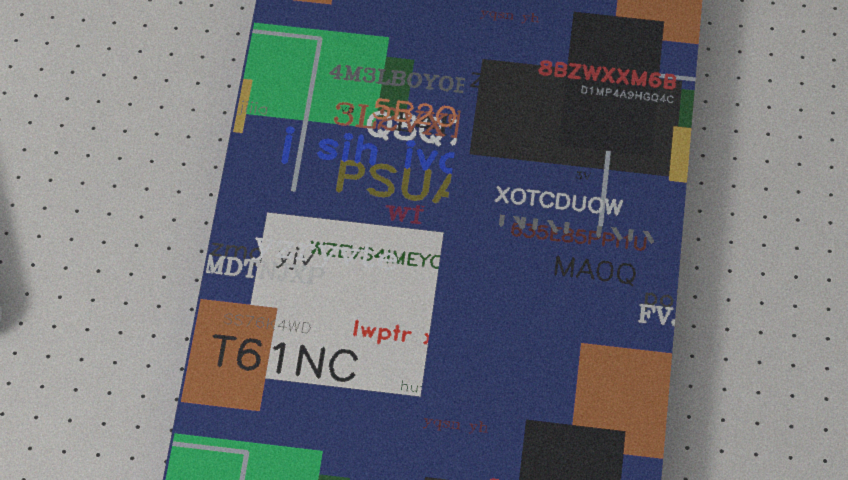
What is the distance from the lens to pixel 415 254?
70.0 cm

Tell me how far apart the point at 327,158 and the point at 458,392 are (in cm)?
8.5

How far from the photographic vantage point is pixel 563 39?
736 mm

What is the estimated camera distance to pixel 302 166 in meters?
0.71

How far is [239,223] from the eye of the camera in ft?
2.31

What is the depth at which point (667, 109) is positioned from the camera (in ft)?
2.38

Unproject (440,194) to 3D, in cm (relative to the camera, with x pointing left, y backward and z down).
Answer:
(-0.5, -70.9, -1.3)

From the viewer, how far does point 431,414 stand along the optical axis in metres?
0.68

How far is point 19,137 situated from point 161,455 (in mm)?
115

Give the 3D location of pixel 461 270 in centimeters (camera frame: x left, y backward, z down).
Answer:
(-1.1, -69.7, 0.9)

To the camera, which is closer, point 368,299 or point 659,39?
point 368,299

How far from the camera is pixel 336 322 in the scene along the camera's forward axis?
2.259 feet

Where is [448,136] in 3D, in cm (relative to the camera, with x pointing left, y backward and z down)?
(-0.7, -71.9, -3.1)

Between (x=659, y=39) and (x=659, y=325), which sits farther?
(x=659, y=39)

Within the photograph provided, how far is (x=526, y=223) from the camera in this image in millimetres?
705

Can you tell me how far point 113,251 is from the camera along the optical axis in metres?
0.71

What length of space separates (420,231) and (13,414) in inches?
5.01

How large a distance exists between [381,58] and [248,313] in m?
0.09

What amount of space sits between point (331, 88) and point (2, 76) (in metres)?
0.10

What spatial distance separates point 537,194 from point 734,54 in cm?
8.4
